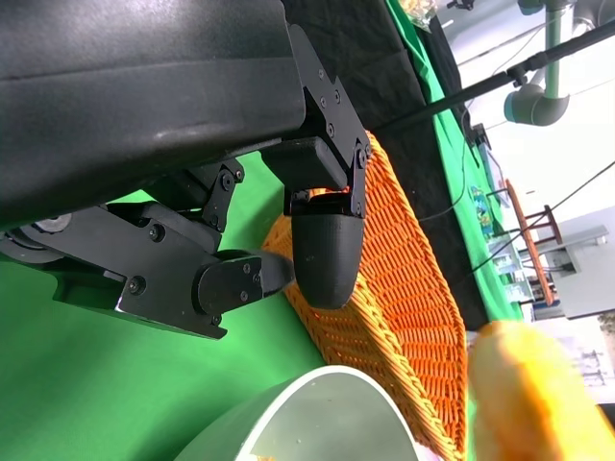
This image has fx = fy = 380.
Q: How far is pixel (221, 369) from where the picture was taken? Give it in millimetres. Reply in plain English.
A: Seen from the camera, pixel (221, 369) lies at a depth of 244 mm.
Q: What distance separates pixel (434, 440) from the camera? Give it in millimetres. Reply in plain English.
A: The scene depth at pixel (434, 440) is 304 mm.
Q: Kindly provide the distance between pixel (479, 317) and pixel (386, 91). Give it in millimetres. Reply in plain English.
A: As the crow flies, pixel (479, 317) to pixel (386, 91) is 607 mm.
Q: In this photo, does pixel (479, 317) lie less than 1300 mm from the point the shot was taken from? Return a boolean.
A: true
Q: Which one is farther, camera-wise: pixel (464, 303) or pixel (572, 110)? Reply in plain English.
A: Seen from the camera, of pixel (464, 303) and pixel (572, 110) the further one is pixel (572, 110).
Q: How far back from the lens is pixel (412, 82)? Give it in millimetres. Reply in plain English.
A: The z-distance from the camera to pixel (412, 82) is 739 mm.
